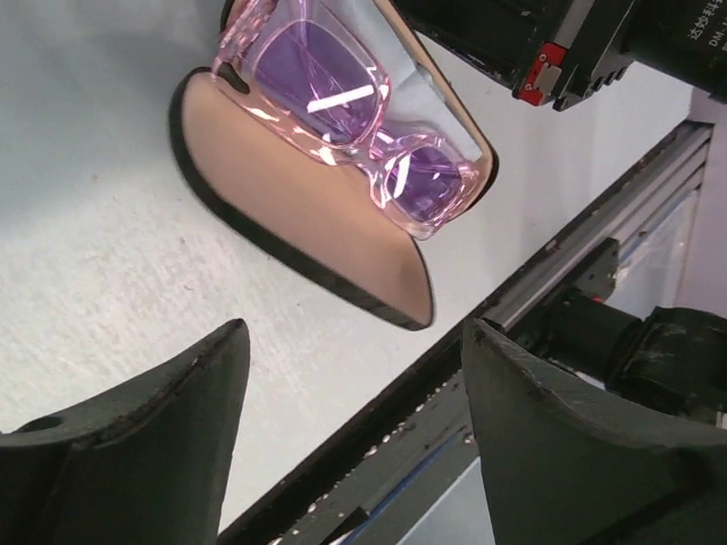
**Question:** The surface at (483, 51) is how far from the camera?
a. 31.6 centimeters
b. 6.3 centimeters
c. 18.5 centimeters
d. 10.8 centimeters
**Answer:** c

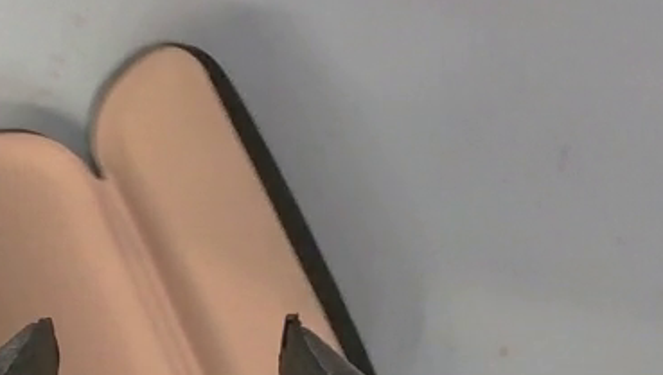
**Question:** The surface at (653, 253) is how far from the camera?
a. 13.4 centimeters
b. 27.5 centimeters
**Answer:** b

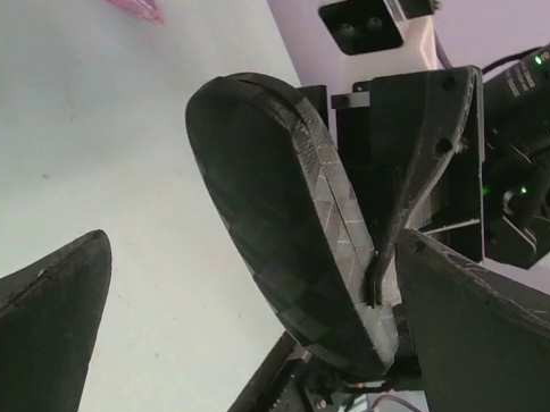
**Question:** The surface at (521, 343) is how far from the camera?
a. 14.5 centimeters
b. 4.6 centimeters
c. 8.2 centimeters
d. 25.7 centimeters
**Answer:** c

